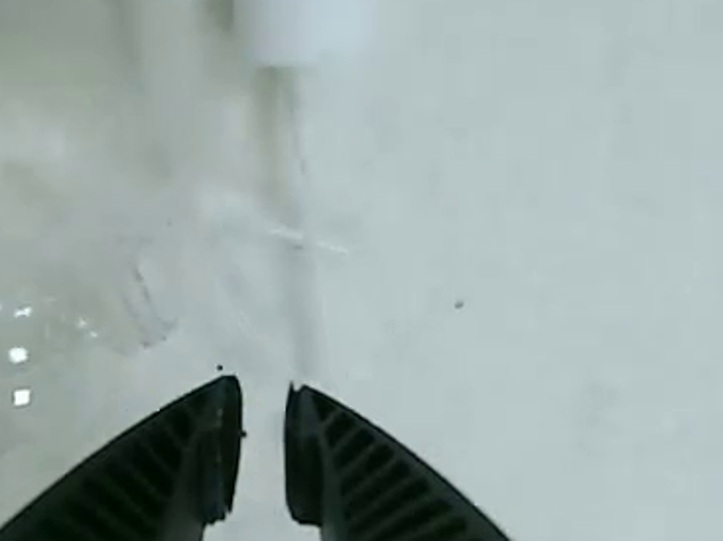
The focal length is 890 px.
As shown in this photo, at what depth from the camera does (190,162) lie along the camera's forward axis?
181 mm

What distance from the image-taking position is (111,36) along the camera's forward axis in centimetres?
17.3

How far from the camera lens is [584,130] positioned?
0.19 metres

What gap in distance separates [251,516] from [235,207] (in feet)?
0.26

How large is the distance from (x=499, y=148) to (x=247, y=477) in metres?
0.10

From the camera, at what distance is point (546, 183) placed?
0.19 metres

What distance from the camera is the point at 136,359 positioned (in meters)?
0.20

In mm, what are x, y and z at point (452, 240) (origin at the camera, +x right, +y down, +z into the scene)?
(19, -6, 191)

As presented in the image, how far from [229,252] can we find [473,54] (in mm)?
64

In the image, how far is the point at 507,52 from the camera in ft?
0.59

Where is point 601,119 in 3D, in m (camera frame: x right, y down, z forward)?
(0.048, -0.030, 0.185)

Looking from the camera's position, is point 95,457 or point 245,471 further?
point 245,471

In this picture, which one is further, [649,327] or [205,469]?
[649,327]

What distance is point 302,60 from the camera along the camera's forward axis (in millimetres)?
177

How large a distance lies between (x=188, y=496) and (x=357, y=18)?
0.10 meters

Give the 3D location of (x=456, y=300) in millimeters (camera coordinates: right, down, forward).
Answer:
(21, 7, 196)

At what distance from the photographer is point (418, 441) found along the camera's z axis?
209 millimetres

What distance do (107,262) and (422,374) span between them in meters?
0.07

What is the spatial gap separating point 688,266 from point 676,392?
1.22 inches

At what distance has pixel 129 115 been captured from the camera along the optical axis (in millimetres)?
178
